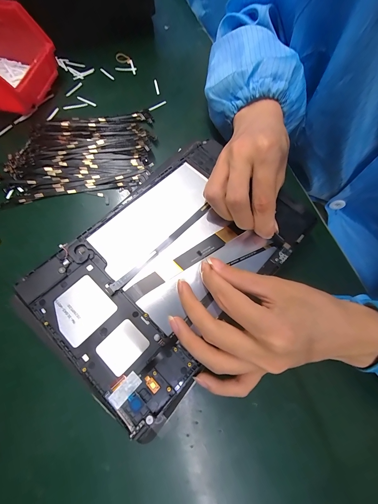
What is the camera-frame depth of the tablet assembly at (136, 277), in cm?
19.8
